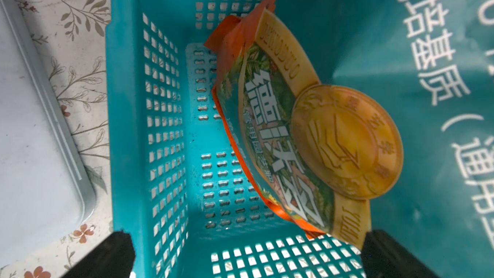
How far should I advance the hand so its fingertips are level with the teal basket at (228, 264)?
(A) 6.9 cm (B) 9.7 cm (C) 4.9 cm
(A) 6.9 cm
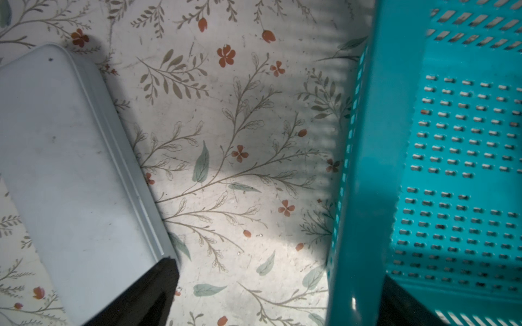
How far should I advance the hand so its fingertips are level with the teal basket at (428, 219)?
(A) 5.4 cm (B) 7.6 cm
(A) 5.4 cm
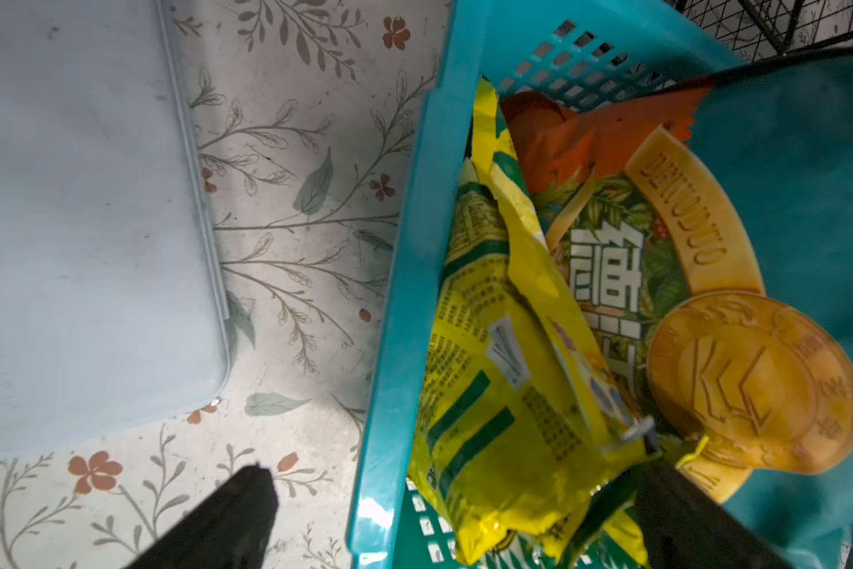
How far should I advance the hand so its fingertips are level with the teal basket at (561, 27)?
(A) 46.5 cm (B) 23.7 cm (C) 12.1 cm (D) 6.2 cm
(C) 12.1 cm
